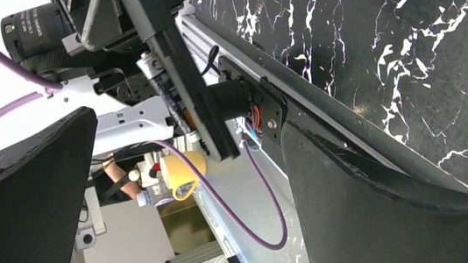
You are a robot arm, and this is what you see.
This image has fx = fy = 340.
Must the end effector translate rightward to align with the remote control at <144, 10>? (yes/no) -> No.
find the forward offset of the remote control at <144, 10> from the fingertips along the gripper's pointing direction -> 0.7 in.
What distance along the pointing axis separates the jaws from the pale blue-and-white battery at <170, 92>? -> 0.3 in.
